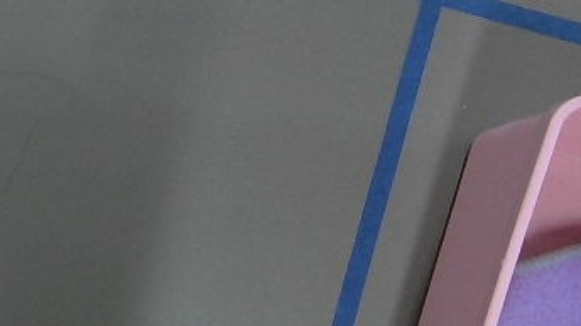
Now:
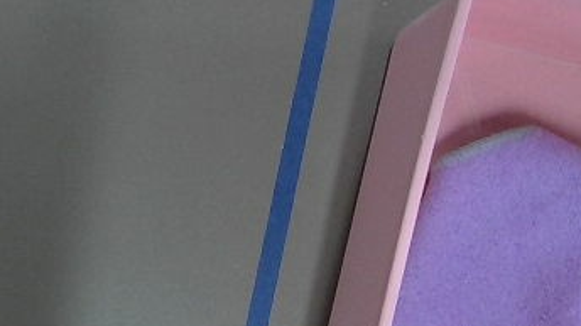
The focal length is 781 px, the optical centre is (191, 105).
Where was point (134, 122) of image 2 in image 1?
[211, 205]
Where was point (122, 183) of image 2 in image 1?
[196, 263]
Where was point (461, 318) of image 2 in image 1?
out of view
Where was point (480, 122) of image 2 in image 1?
[553, 231]
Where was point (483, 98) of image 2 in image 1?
[558, 208]
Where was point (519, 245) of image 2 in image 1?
out of view
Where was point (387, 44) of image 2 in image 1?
[464, 147]
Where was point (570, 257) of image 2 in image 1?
out of view
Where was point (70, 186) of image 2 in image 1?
[145, 263]
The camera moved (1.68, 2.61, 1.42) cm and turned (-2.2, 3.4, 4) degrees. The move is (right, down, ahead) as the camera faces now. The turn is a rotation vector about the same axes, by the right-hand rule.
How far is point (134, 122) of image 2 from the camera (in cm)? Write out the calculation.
Same point in image 1: (211, 205)
Lens distortion: small
Corrected for the turn = (211, 205) rotated by (2.2, -3.4, -4) degrees = (171, 175)
Parallax in y = 175 − 122 = 53 px
Pixels from centre = 175 − 105 = 70 px
Depth = (focal length × move down − pixels from centre × move ahead) / parallax = (781 × 2.61 − 70 × 1.42) / 53 = (2038.41 − 99.4) / 53 = 1939.01 / 53 = 36.6 cm
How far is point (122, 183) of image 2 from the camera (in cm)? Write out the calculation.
Same point in image 1: (196, 263)
Lens distortion: small
Corrected for the turn = (196, 263) rotated by (2.2, -3.4, -4) degrees = (160, 233)
Parallax in y = 233 − 183 = 50 px
Pixels from centre = 233 − 105 = 128 px
Depth = (focal length × move down − pixels from centre × move ahead) / parallax = (781 × 2.61 − 128 × 1.42) / 50 = (2038.41 − 181.76) / 50 = 1856.65 / 50 = 37.1 cm
